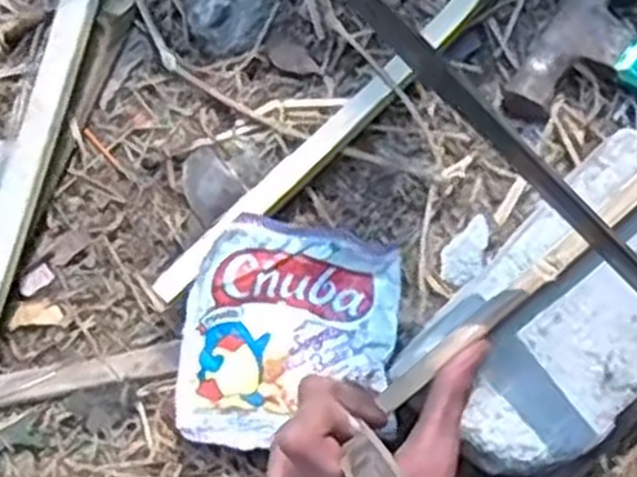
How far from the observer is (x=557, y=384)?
49.0cm

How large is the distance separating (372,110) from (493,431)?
0.203 m

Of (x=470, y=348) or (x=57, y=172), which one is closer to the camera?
(x=470, y=348)

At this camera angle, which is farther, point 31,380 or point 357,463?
point 31,380

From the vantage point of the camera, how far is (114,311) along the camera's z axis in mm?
544

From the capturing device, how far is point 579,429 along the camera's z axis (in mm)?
486

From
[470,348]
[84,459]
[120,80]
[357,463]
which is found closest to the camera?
[357,463]

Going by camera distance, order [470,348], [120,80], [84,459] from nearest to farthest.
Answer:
[470,348] → [84,459] → [120,80]

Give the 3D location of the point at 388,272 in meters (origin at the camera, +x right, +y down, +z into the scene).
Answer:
(0.041, 0.020, 0.546)

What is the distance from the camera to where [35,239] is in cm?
54.8

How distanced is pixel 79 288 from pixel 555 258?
0.268 metres

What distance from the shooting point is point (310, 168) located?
1.826 feet

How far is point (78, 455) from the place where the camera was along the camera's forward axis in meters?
0.522

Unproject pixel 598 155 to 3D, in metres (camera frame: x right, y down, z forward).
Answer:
(0.151, -0.045, 0.519)

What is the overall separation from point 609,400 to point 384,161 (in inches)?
7.48

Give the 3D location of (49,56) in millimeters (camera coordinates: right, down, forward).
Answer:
(-159, -108, 545)

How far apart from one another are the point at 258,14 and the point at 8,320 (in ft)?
0.788

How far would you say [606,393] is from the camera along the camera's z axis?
0.489 meters

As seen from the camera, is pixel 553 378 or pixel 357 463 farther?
pixel 553 378

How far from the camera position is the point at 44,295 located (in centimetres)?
53.9

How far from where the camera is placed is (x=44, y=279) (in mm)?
541

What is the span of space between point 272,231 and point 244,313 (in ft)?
0.163

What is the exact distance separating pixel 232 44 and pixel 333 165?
0.098 meters
